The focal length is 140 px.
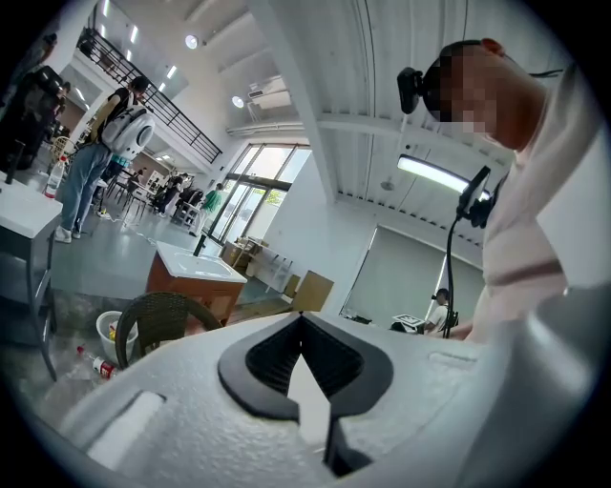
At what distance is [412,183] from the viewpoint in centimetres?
195.2

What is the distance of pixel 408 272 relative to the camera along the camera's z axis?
2.77 metres

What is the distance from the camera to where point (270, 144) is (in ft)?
18.85

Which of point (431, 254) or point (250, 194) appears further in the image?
point (250, 194)

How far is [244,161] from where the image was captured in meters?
5.94

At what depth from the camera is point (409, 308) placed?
2563 mm

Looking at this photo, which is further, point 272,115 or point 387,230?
point 272,115

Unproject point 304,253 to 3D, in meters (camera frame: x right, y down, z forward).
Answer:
(0.012, 0.249, 3.390)

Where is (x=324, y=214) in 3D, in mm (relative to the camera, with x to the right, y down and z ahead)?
(511, -691, 3522)

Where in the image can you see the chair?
(161,320)

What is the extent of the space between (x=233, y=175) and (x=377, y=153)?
6107 mm

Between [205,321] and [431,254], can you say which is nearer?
[205,321]

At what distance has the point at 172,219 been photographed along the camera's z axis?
4.62 meters

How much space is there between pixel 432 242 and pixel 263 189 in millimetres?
5343

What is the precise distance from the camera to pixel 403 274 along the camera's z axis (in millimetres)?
2788

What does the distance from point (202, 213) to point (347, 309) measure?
4.89m

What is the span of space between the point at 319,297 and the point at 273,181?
4.06 meters

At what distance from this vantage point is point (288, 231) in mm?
3680
